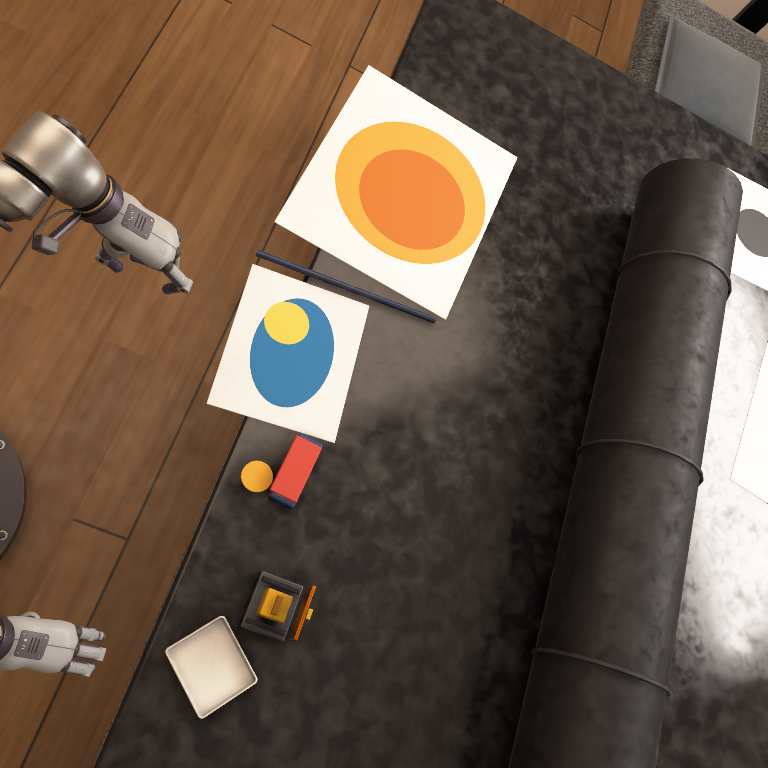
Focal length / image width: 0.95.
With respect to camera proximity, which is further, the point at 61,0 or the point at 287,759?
the point at 61,0

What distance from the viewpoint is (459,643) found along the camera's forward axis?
60.03 inches

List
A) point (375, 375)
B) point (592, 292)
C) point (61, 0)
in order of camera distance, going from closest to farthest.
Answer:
point (375, 375), point (592, 292), point (61, 0)

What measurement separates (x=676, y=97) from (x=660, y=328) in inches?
46.40

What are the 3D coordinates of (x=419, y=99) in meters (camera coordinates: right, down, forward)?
(0.093, -0.745, 1.917)

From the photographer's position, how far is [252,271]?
1.621 m

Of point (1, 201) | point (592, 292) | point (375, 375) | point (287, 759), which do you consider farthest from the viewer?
point (592, 292)

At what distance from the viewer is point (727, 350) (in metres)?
2.006

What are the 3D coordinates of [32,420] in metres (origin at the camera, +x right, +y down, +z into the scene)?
(-1.000, 0.104, 2.081)

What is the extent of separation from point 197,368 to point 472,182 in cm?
101.4

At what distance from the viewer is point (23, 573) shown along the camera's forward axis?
6.434ft

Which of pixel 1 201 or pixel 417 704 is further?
pixel 417 704

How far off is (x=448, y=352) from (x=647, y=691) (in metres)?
0.814

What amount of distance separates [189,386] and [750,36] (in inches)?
95.08

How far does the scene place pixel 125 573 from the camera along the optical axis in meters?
2.041

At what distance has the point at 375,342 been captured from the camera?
1669 mm

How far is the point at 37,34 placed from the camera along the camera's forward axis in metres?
2.439

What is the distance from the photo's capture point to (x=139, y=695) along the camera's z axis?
131.0cm

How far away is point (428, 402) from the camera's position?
65.64 inches

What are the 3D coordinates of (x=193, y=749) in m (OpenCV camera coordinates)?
(-0.342, 0.655, 1.312)

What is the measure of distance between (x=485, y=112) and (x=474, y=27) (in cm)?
28.2

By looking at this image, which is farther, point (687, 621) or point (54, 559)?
point (54, 559)

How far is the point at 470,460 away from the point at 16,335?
54.77 inches
